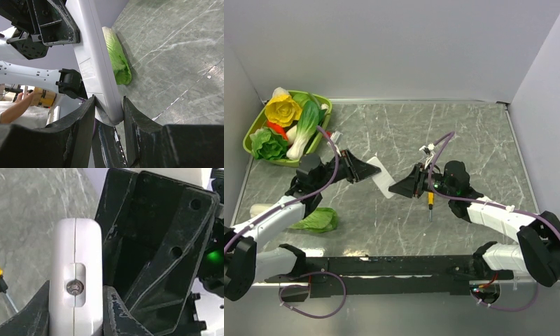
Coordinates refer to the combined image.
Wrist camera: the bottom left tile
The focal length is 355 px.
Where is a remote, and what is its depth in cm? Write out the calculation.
Position in the image: (77, 257)
Edge pixels: (49, 307), (102, 307)
Size in the image = 102 - 49 = 53 px
True size: about 1.6 cm
Depth = focal length * true size / size in the image = 355 * 1.6 / 53 = 10.7 cm
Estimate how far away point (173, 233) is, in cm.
22.4
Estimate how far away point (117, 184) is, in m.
0.246
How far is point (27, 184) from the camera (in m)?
0.548
